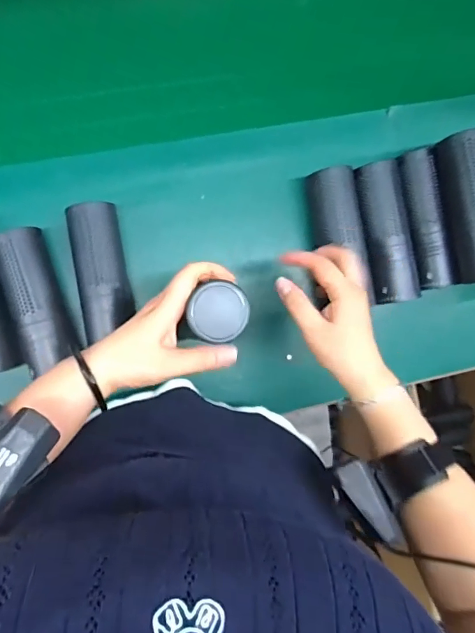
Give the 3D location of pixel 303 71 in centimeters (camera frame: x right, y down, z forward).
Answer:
(9.4, -35.6, 65.8)

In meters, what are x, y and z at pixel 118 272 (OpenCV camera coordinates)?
(-0.128, -0.047, 0.479)

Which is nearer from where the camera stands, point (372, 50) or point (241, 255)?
point (241, 255)

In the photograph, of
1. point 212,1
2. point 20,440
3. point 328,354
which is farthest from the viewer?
point 212,1

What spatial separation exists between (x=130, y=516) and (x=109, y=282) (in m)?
0.297

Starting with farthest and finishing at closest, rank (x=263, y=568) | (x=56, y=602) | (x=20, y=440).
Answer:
(x=20, y=440) → (x=263, y=568) → (x=56, y=602)

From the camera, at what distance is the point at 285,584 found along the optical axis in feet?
0.620

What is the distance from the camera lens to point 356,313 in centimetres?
40.0

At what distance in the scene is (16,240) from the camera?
1.472 ft

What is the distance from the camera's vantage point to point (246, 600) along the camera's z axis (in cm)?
18.0

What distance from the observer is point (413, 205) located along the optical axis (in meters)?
0.536

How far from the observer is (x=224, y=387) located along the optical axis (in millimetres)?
541

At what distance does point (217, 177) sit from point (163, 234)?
3.67 inches

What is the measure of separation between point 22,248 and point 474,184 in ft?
1.575

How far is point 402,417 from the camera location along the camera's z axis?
15.30 inches

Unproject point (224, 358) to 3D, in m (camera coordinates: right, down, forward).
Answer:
(-0.011, 0.033, 0.358)

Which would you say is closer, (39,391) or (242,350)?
(39,391)

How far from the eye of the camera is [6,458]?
0.271m

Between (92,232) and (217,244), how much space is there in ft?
0.499

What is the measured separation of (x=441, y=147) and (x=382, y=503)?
387 mm

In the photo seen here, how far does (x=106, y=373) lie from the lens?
0.349 meters

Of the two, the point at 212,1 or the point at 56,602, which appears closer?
the point at 56,602

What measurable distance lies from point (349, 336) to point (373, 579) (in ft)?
0.726
